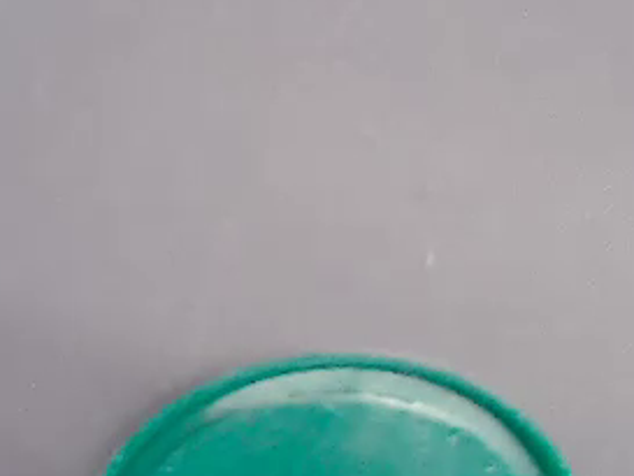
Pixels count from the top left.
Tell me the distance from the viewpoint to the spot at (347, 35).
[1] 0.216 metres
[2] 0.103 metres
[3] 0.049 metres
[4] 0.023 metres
[2]
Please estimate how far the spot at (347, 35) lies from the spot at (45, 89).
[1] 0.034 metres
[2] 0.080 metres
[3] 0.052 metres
[3]
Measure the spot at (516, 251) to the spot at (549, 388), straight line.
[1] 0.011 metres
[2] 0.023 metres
[2]
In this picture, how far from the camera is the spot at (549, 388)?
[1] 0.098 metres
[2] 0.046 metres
[1]
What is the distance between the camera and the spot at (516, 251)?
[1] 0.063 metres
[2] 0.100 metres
[2]
